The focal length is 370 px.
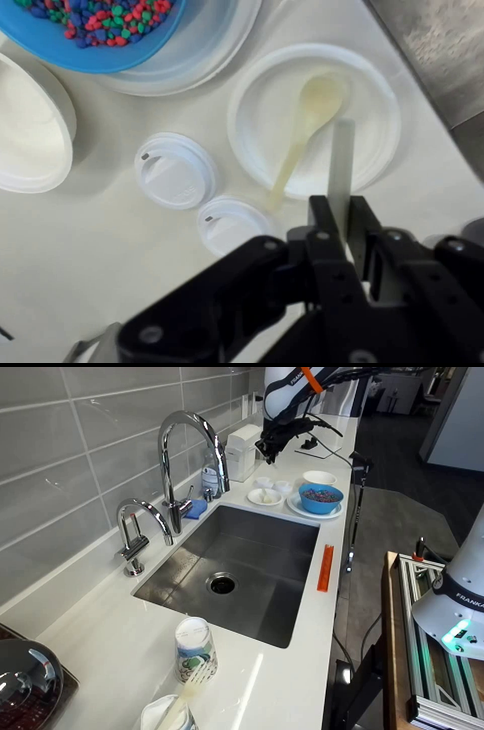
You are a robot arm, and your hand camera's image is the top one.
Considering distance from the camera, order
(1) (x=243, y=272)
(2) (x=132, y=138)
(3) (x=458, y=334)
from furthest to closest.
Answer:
(2) (x=132, y=138)
(1) (x=243, y=272)
(3) (x=458, y=334)

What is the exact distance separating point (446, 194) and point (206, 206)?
24.3 centimetres

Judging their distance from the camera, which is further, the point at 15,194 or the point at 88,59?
the point at 15,194

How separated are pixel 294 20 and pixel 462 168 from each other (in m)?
0.198

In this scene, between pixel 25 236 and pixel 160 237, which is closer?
pixel 160 237

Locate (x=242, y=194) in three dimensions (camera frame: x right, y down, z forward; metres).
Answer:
(0.001, 0.014, 0.397)

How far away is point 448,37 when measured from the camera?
1.367 ft

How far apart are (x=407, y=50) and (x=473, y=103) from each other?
111 millimetres

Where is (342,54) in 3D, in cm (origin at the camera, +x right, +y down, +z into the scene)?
(7.8, -9.9, 28.4)

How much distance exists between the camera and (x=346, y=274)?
0.097 metres

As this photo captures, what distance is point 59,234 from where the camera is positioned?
20.14 inches

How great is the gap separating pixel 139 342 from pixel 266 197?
12.18 inches

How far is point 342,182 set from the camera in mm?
157

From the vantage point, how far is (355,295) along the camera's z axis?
0.089 metres

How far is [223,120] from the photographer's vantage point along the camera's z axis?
0.351 meters

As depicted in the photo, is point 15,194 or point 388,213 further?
point 15,194

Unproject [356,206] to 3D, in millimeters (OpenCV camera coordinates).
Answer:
(48, 10, 154)

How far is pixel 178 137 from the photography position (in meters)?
0.370

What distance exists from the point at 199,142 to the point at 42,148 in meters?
0.168

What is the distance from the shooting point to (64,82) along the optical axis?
0.365 metres

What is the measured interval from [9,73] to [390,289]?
0.403 metres

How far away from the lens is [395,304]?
0.312 ft

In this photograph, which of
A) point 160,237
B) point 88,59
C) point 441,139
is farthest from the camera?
point 160,237
